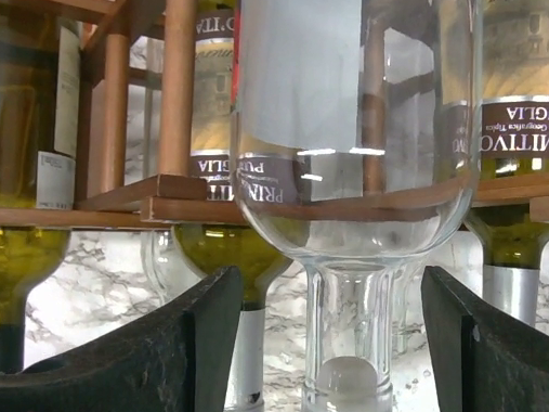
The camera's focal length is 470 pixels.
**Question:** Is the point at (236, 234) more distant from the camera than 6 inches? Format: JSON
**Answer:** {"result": true}

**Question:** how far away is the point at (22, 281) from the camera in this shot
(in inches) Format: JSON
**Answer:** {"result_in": 11.9}

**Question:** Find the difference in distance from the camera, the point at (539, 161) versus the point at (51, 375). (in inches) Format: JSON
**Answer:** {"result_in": 5.0}

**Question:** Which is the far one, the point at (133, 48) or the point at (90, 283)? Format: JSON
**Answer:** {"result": "point at (90, 283)"}

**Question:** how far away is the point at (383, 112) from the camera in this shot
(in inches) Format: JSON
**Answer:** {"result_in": 5.7}

